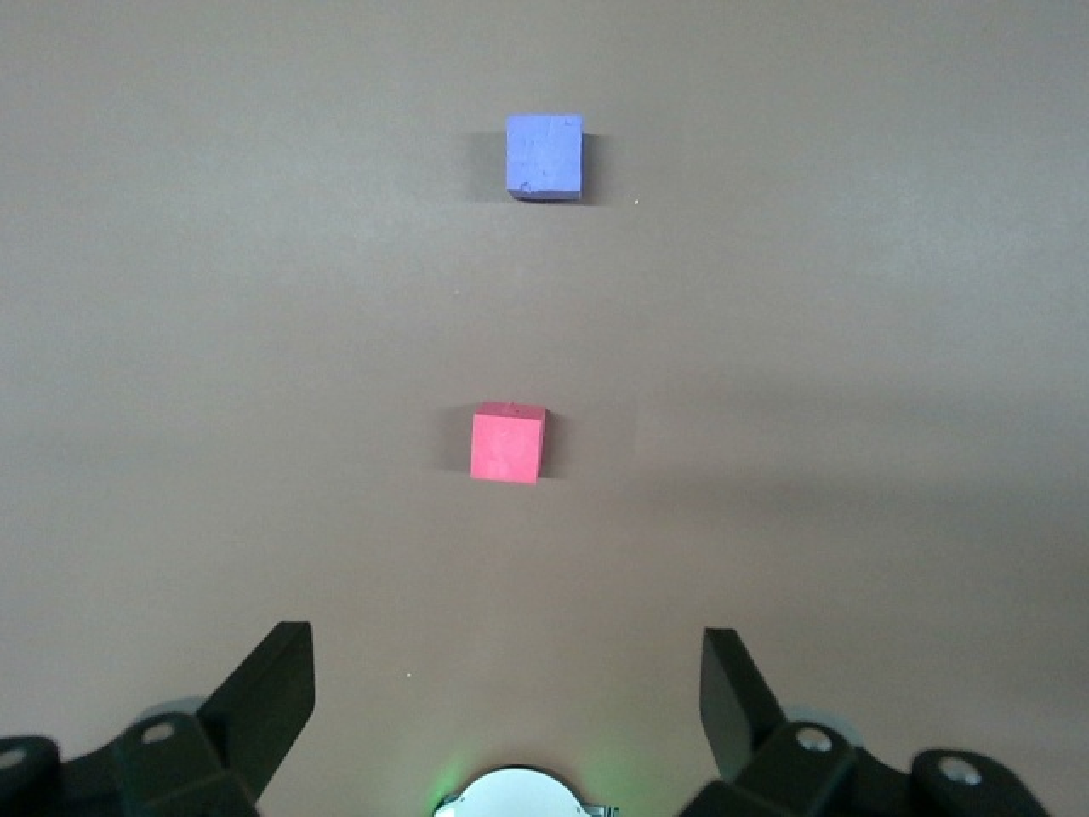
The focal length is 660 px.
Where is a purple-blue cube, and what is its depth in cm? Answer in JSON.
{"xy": [545, 159], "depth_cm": 53.5}
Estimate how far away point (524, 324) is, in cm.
62.0
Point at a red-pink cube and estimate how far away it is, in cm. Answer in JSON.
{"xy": [506, 443], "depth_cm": 58.6}
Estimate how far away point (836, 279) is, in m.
0.600
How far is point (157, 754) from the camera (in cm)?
9.9
